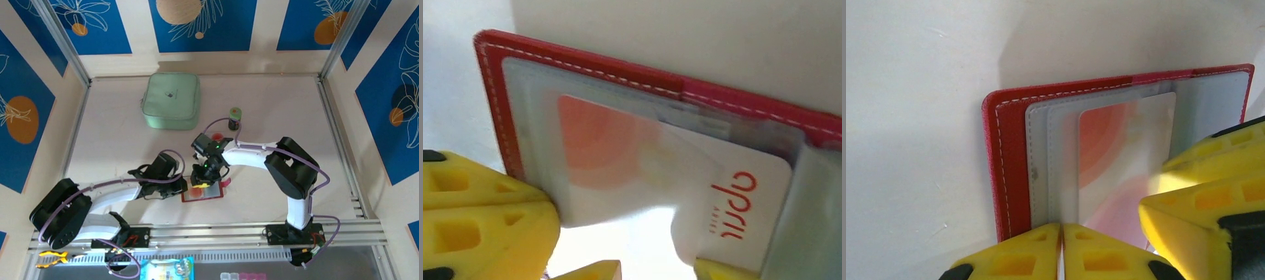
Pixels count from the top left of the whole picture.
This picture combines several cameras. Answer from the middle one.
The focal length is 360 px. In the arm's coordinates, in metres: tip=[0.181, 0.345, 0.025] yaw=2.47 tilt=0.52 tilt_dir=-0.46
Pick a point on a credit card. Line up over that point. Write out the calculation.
Credit card: at (739, 204)
Where the gripper would land: (666, 261)
Gap right in the image ≈ 0.017 m
Gap up in the image ≈ 0.027 m
Image right, in the arm's axes = (cos(yaw), sin(yaw)) = (cos(2.47), sin(2.47)) = (-0.783, 0.622)
Image up, in the arm's axes = (-sin(yaw), cos(yaw)) = (-0.622, -0.783)
Move = gap right × image right + gap up × image up = 0.017 × (-0.783, 0.622) + 0.027 × (-0.622, -0.783) = (-0.030, -0.011) m
Target = tip + move = (0.181, 0.345) + (-0.030, -0.011) = (0.151, 0.334) m
Distance to move = √((-0.030)² + (-0.011)²) = 0.032 m
Already lined up (within 0.02 m)? 0.032 ≥ 0.02, so no
